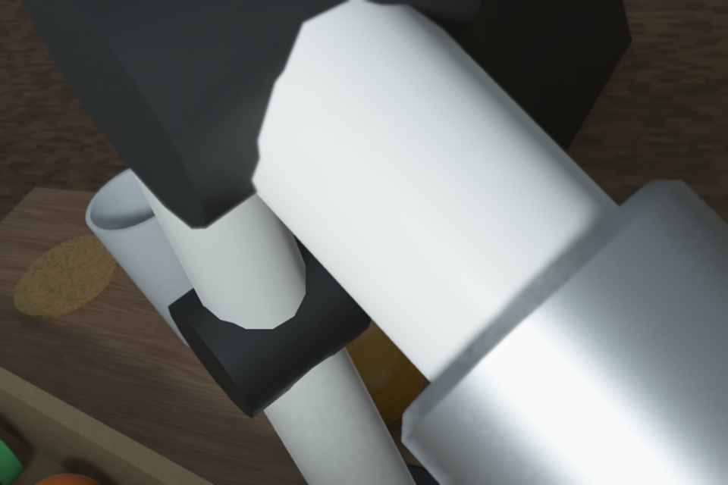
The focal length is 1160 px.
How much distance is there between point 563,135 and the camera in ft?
7.65

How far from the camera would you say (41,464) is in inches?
27.73

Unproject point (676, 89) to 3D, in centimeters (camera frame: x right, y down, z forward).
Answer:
(64.3, -31.5, 238.1)

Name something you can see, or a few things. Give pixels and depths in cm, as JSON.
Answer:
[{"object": "coaster", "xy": [65, 278], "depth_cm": 85.1}]

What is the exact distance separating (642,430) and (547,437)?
0.042 ft

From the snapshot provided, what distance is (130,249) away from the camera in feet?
2.22

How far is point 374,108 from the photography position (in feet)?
0.58

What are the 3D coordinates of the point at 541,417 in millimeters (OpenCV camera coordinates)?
(24, 24, 160)

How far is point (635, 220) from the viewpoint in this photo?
0.16 meters

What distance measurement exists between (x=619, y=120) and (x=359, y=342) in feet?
6.14

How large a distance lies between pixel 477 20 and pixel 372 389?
1507 millimetres

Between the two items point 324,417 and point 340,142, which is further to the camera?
point 324,417

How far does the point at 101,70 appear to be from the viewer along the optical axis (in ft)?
0.60

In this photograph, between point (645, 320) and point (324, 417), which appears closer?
point (645, 320)

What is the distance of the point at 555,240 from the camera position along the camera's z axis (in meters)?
0.17

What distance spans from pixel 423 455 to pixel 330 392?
0.939ft

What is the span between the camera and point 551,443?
0.524ft

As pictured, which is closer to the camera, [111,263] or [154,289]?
[154,289]
